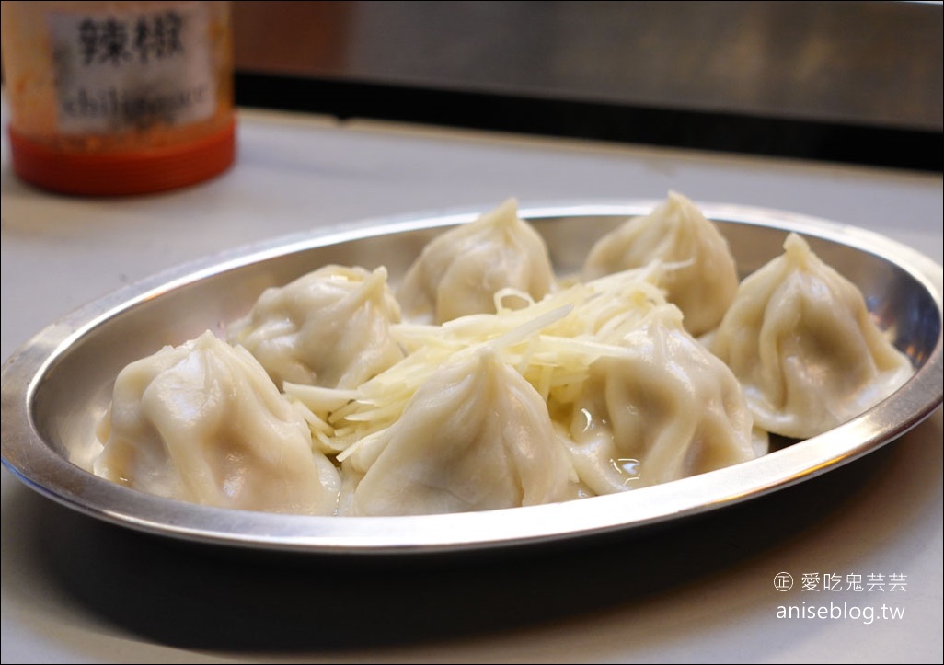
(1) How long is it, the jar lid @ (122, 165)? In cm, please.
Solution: Around 7.0 centimetres, longest side.
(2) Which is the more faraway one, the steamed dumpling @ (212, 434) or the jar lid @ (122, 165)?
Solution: Looks like the jar lid.
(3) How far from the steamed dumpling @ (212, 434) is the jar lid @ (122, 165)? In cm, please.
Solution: I get 19.8 centimetres.
